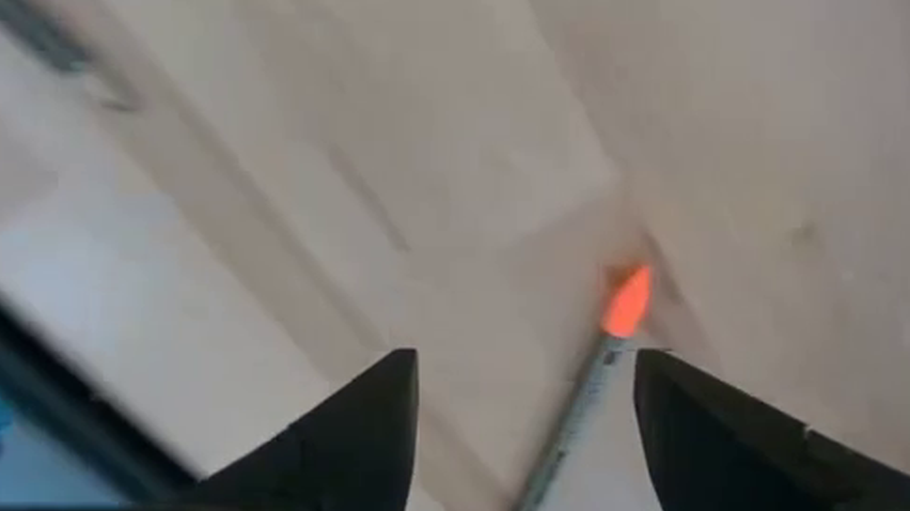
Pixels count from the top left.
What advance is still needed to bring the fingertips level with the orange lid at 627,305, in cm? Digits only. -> 9.4
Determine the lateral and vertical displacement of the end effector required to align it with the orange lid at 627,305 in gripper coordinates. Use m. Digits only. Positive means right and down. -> [0.040, 0.029]
